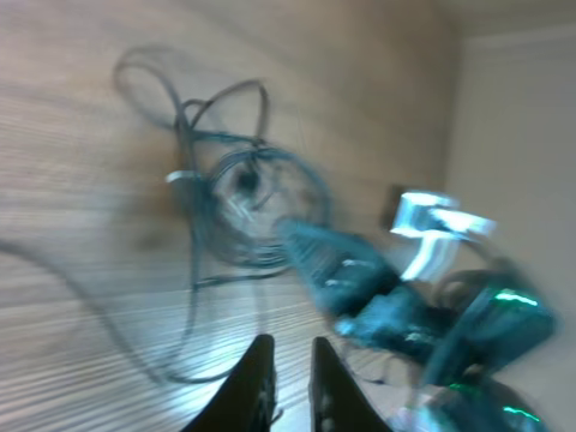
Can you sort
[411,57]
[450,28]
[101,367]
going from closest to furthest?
[101,367], [411,57], [450,28]

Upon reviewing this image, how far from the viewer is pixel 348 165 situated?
0.50m

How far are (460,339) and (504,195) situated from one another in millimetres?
575

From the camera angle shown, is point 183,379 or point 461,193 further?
point 461,193

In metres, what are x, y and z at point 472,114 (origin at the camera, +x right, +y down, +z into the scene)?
(0.395, -0.217, 0.821)

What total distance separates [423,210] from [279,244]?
0.16 metres

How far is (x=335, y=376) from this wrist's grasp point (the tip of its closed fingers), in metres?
0.03

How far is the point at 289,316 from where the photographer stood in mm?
451

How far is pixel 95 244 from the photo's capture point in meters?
0.28

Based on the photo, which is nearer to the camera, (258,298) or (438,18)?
(258,298)

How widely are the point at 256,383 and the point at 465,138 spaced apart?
856 millimetres

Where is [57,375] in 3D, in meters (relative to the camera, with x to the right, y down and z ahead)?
(-0.160, 0.110, 0.271)

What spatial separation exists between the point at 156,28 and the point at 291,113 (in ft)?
0.52

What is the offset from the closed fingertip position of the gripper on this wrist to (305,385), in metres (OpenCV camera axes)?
(0.021, 0.181, 0.395)

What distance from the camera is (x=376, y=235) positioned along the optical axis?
57.7cm

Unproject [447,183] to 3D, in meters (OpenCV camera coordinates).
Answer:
(0.317, -0.066, 0.766)

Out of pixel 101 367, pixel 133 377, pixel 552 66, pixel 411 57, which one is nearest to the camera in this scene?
pixel 101 367

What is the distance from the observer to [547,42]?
0.73m

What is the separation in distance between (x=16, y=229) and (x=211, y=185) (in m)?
0.15

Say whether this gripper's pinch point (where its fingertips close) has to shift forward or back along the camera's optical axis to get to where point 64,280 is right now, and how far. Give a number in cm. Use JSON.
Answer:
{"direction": "forward", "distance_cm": 17.2}

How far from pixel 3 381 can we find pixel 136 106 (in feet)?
0.66

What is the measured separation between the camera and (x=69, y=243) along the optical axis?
0.27 m

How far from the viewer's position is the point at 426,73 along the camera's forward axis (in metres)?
0.64

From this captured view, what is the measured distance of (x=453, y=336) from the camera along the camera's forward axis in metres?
0.31

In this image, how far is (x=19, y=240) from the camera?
246 millimetres

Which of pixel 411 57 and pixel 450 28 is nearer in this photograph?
pixel 411 57

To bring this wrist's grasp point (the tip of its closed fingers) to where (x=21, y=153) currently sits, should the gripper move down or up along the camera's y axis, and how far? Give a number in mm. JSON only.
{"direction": "up", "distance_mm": 73}
